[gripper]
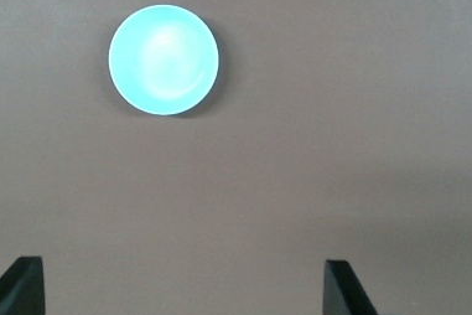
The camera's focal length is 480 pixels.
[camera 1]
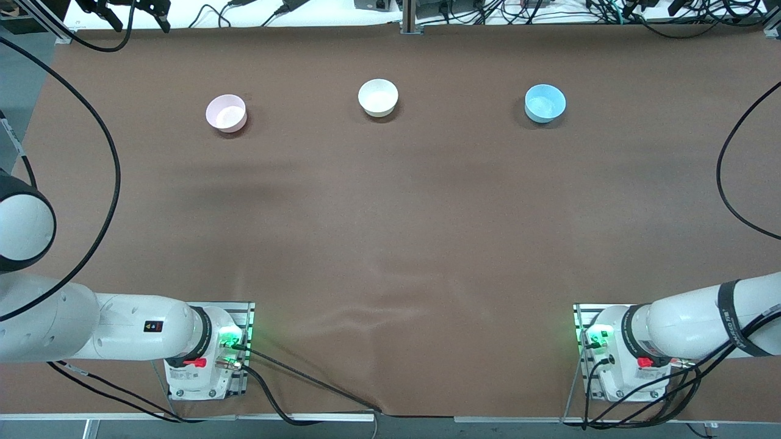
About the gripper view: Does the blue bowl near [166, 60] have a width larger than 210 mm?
Nope

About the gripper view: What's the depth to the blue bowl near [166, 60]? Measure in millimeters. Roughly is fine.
Maybe 563 mm.

